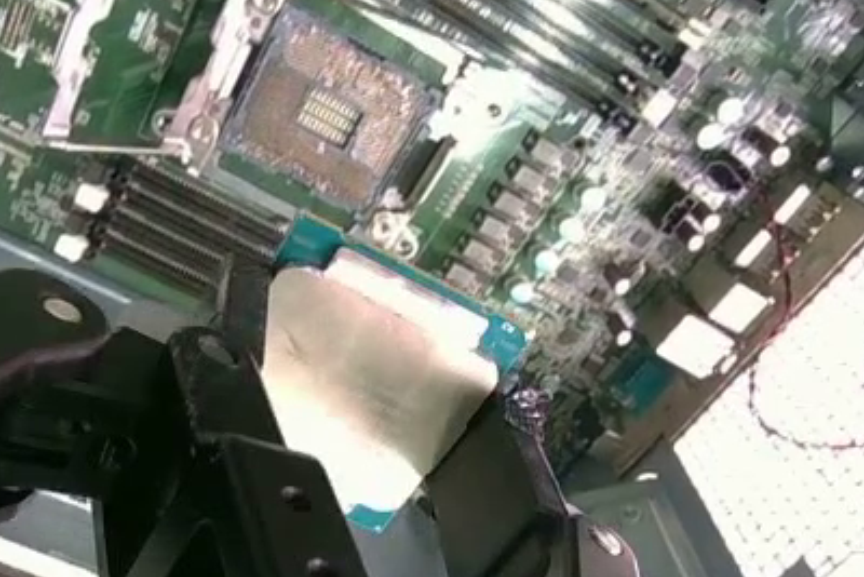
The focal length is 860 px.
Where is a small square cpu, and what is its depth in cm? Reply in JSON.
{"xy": [327, 115], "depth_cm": 28.2}
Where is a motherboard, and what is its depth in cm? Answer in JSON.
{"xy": [523, 98], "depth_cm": 28.0}
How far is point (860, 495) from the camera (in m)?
0.234
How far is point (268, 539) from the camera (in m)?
0.080
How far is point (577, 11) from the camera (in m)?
0.263
